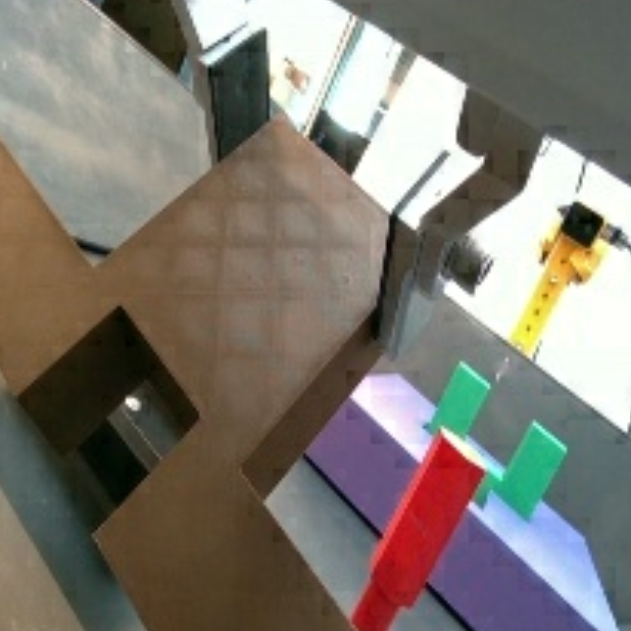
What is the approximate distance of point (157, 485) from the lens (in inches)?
5.71

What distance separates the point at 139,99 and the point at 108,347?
0.42m

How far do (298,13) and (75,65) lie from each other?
3.39m

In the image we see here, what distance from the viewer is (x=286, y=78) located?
3.26 m

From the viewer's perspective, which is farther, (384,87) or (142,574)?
(384,87)

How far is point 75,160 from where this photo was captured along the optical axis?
1.413ft

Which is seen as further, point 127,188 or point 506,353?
point 506,353

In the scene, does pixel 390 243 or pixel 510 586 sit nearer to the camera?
pixel 390 243

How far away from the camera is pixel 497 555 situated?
12.53 inches

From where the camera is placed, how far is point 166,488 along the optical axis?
0.475ft

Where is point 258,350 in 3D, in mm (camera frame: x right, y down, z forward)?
(-20, 9, 168)

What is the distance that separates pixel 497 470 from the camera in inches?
17.33

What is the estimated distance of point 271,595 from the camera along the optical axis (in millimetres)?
133

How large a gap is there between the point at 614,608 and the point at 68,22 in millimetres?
741

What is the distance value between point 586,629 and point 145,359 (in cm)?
29.2

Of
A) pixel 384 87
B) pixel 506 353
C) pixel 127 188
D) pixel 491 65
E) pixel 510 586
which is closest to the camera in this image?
pixel 491 65

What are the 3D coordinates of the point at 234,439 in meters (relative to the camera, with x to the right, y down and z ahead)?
(-0.026, 0.030, 0.153)

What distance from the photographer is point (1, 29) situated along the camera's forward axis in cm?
38.8

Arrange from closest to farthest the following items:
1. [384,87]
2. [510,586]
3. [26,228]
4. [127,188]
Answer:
[26,228]
[510,586]
[127,188]
[384,87]

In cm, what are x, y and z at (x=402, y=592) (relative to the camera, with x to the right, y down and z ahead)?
(3.6, 8.6, 19.4)

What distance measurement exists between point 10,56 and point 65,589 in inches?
14.53

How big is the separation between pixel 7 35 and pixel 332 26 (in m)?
3.40

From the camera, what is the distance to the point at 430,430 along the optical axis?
438 mm
